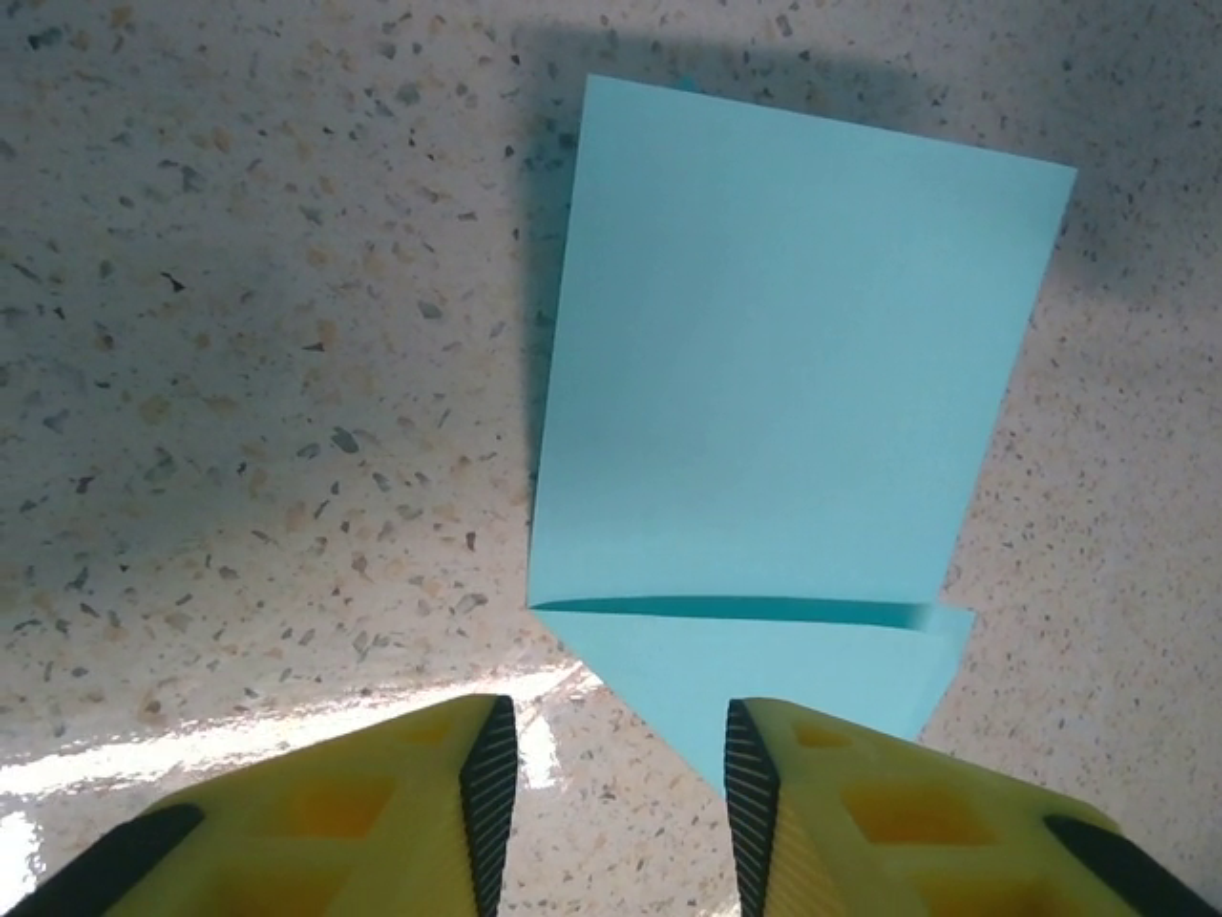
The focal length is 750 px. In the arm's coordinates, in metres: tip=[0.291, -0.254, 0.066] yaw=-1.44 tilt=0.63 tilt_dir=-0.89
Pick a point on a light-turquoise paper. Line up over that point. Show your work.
Light-turquoise paper: pixel (799, 295)
Going straight down, the gripper lands at: (467, 600)
Gap right in the image ~ 0.058 m
Gap up in the image ~ 0.057 m
Image right, in the arm's axes = (cos(yaw), sin(yaw)) = (cos(-1.44), sin(-1.44)) = (0.130, -0.991)
Image up, in the arm's axes = (-sin(yaw), cos(yaw)) = (0.991, 0.130)
Move = gap right * image right + gap up * image up = 0.058 * (0.130, -0.991) + 0.057 * (0.991, 0.130) = (0.064, -0.050) m
Target = tip + move = (0.291, -0.254) + (0.064, -0.050) = (0.355, -0.304) m
Length of the move = sqrt(0.064**2 + (-0.050)**2) = 0.081 m
Lined up to begin with (within 0.02 m)? 0.081 >= 0.02, so no
